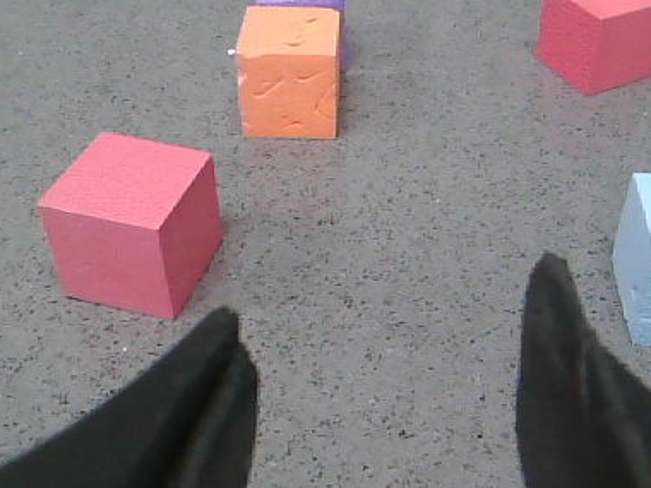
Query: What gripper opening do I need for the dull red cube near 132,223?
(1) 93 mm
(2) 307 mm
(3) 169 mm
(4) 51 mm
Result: (1)
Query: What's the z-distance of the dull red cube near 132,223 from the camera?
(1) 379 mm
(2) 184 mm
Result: (1)
